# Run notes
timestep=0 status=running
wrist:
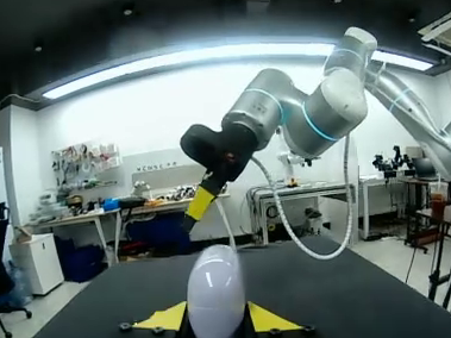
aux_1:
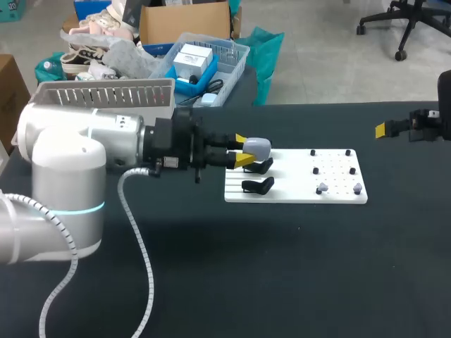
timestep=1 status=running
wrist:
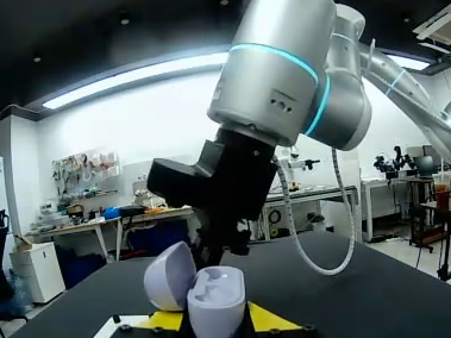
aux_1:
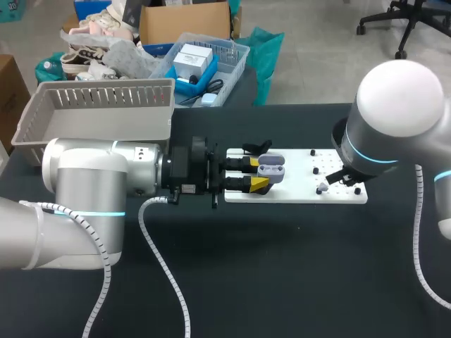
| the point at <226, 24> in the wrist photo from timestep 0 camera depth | 2.8 metres |
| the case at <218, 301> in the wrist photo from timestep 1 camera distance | 0.1 metres |
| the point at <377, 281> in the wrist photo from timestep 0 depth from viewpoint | 0.4 metres |
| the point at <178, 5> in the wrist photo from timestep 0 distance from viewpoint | 2.7 metres |
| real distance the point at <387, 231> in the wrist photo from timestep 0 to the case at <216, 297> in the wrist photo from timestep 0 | 3.6 metres |
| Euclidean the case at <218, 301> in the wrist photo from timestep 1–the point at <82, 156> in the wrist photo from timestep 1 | 3.7 metres |
